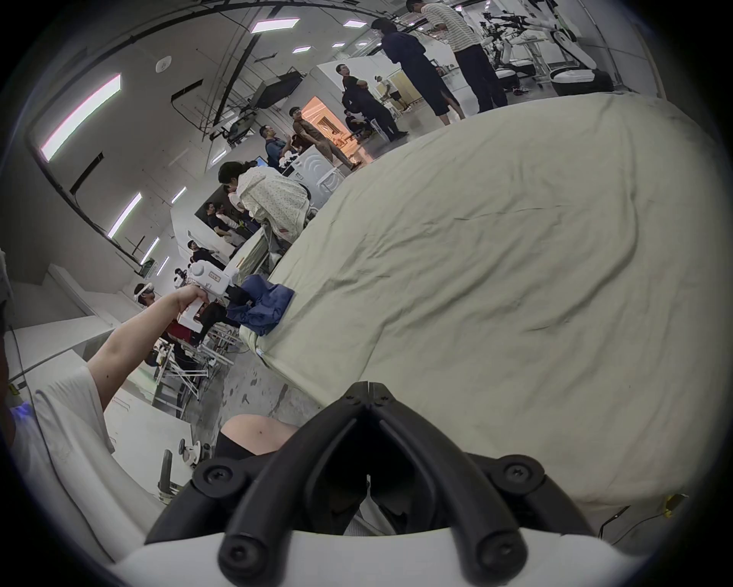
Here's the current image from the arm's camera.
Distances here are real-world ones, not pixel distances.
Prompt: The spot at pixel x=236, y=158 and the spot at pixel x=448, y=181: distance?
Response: 807.7 cm.

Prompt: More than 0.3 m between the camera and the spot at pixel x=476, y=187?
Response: Yes.

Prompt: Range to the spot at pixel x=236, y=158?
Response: 555.9 cm.

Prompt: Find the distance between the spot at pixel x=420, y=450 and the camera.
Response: 6.1 cm.

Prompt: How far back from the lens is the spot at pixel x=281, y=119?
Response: 576.3 cm.

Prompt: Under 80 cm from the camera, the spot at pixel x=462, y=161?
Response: Yes.

